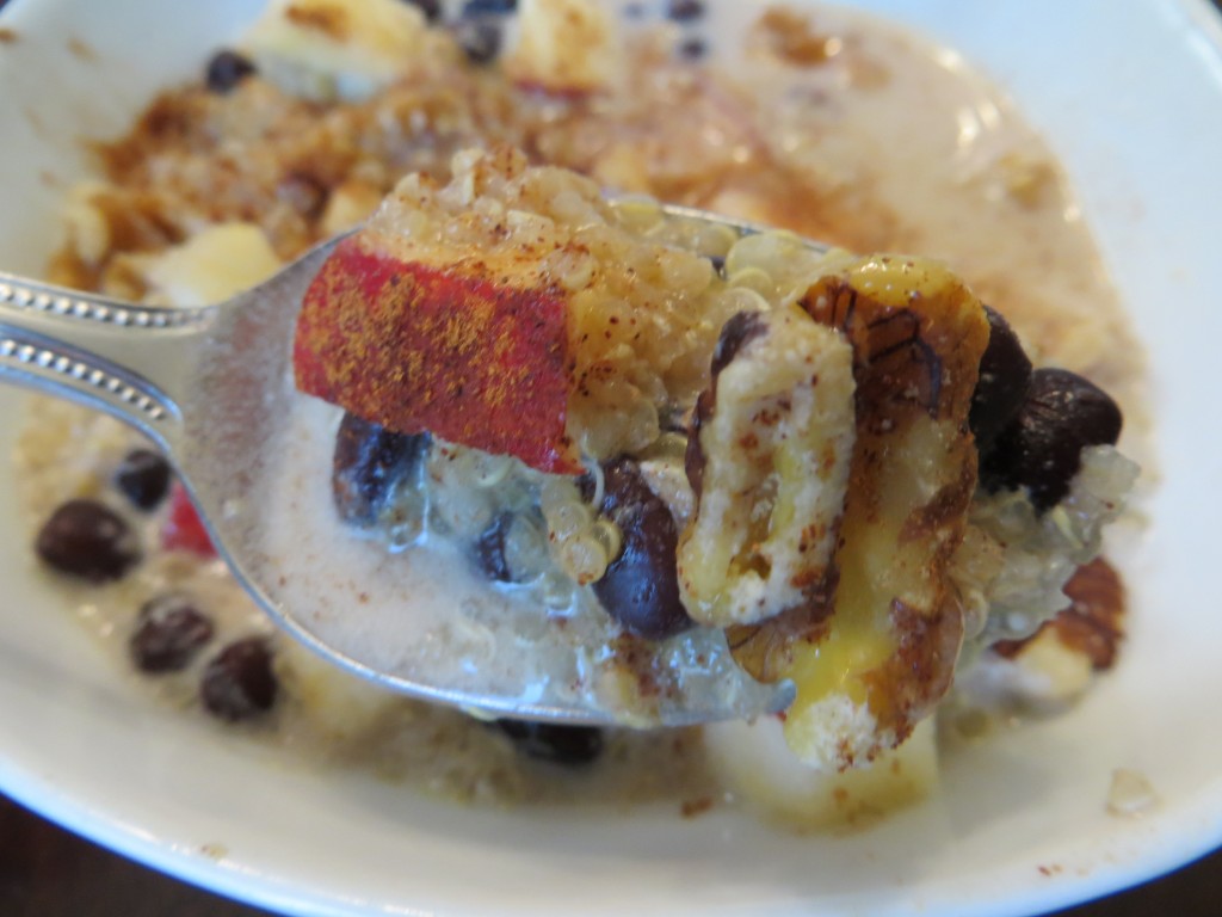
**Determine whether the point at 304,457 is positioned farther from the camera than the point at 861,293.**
Yes.

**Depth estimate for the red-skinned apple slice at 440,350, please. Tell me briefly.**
Roughly 9.1 centimeters.

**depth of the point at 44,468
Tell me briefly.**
Close to 12.4 centimeters.

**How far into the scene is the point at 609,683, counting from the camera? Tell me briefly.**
The point at 609,683 sits about 9.8 centimeters away.

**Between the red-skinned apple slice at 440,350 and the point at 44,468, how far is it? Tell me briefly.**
About 5.3 centimeters, straight-line.

